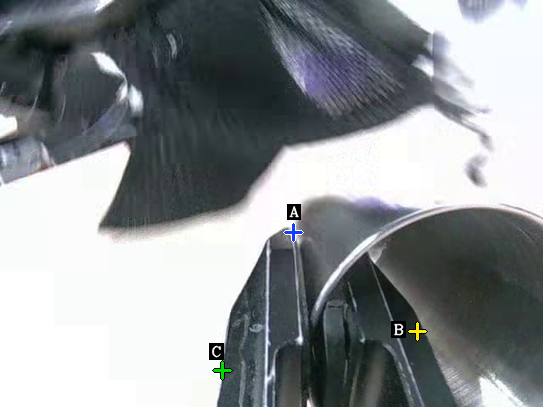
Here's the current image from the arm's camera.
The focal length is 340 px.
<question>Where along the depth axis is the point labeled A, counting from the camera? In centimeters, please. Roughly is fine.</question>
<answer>About 8 cm.</answer>
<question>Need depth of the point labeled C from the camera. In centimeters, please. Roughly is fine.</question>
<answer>About 6 cm.</answer>
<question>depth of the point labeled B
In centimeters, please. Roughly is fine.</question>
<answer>About 6 cm.</answer>
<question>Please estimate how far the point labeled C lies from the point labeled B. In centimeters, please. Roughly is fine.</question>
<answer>About 4 cm.</answer>
